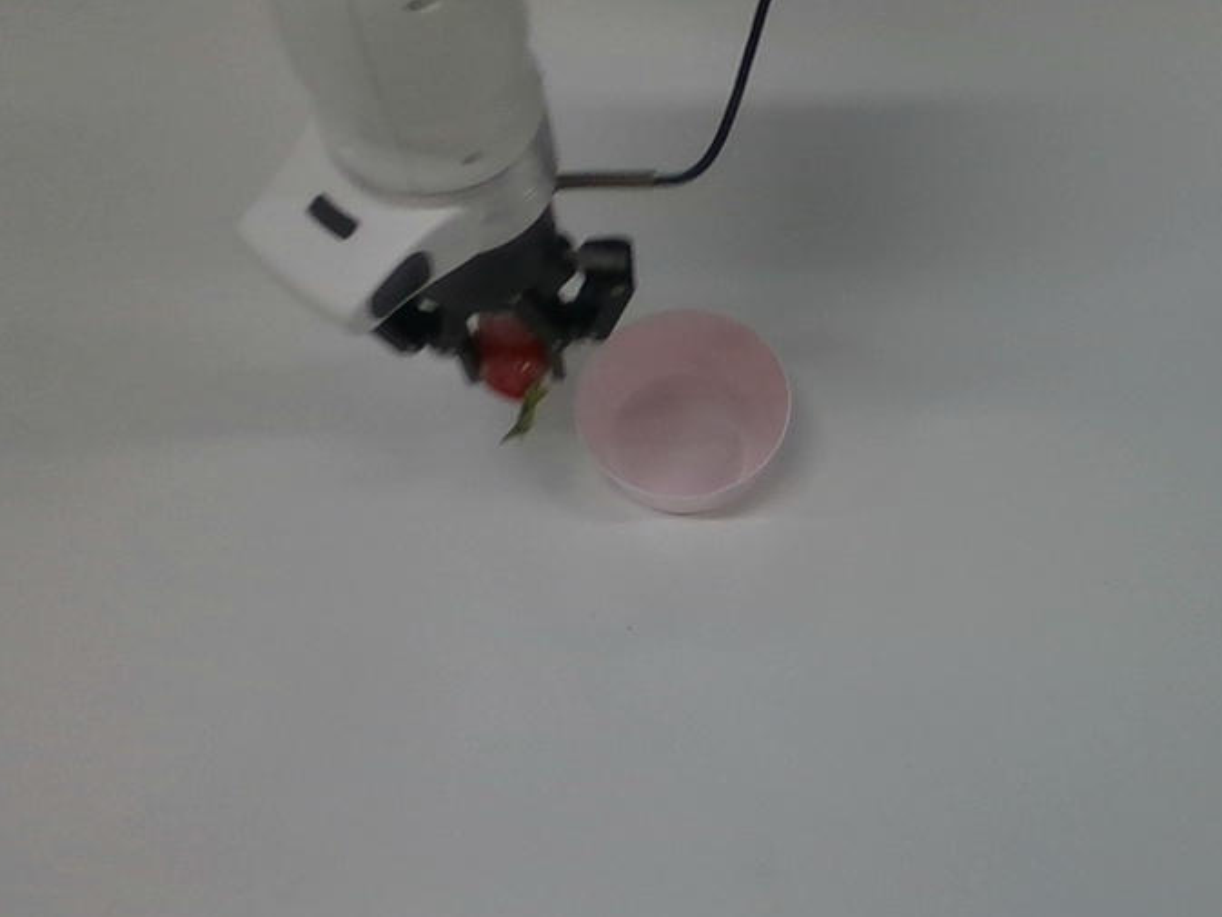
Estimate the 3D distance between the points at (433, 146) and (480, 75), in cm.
3.9
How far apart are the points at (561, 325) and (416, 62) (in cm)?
26.1
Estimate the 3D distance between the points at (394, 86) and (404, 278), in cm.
10.1
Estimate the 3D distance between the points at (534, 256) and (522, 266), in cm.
0.8
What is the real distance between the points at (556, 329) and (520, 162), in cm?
16.9
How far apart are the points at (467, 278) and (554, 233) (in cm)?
5.0
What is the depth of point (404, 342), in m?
0.783
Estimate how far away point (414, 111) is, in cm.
56.3
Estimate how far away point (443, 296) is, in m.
0.699
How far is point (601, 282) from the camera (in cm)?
76.0
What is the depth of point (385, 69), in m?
0.541
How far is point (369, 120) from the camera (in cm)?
56.7
